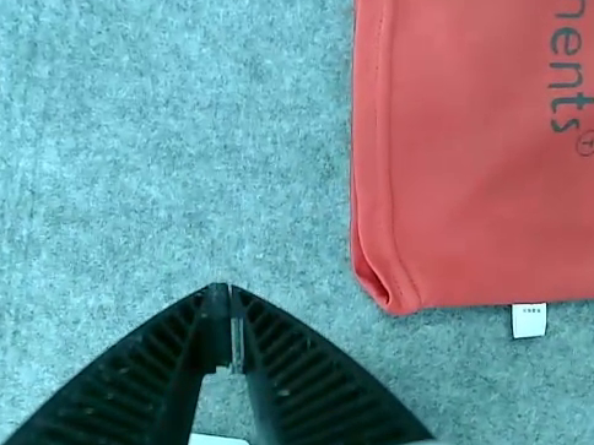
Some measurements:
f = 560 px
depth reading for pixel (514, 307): 10.1 in
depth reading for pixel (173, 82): 8.9 in
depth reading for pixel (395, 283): 9.3 in
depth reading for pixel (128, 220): 9.2 in
